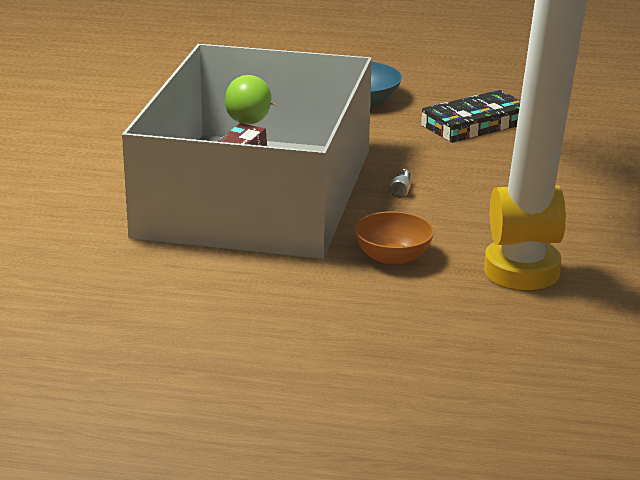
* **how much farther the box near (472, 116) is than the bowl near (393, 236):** 0.36 meters
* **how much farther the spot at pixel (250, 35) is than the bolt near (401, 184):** 0.70 meters
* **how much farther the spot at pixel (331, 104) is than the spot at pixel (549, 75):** 0.57 meters
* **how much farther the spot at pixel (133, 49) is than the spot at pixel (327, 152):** 0.85 meters
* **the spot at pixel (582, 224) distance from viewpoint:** 2.10 meters
